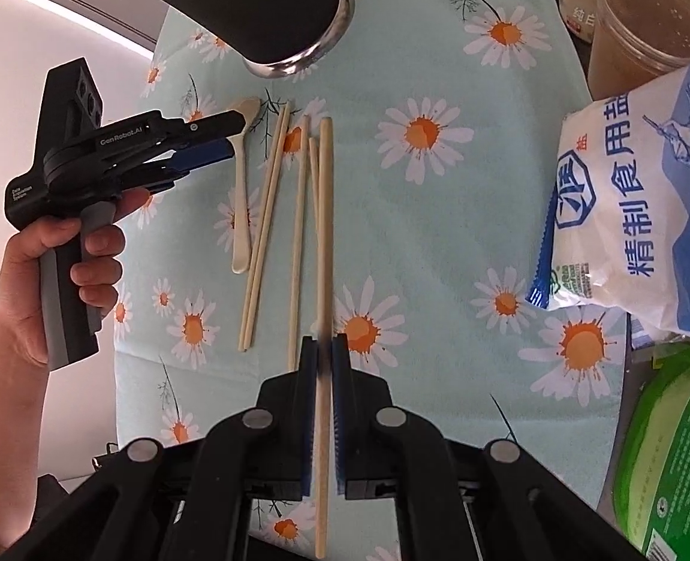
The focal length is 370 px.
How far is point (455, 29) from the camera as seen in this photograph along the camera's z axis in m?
0.207

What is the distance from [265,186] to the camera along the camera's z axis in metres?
0.268

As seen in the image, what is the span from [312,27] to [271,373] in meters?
0.267

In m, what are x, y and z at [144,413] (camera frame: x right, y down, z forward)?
(-0.208, 0.145, 0.329)

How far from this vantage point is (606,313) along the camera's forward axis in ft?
0.536

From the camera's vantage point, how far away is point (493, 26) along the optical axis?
0.194 meters

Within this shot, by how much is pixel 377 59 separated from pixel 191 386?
308mm

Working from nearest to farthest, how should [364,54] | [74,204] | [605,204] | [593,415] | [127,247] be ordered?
[605,204] → [593,415] → [74,204] → [364,54] → [127,247]

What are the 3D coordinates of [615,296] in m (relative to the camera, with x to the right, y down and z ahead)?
(0.126, 0.010, 0.137)

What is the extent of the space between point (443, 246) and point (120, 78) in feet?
5.691

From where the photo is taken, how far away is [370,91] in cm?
23.5

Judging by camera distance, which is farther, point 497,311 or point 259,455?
point 497,311

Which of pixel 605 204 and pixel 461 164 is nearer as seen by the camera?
pixel 605 204

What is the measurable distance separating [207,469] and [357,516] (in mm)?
206

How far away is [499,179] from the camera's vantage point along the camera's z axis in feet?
0.639

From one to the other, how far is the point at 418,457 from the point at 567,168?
150 millimetres

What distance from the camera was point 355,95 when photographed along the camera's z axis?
9.47 inches

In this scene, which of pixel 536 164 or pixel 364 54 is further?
pixel 364 54

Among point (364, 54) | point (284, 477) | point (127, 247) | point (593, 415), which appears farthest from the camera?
point (127, 247)

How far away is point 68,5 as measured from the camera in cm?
85.3

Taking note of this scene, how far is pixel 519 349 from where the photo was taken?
0.609 feet

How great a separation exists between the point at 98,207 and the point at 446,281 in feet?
0.750

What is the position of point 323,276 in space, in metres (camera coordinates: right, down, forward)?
(-0.007, -0.001, 0.125)
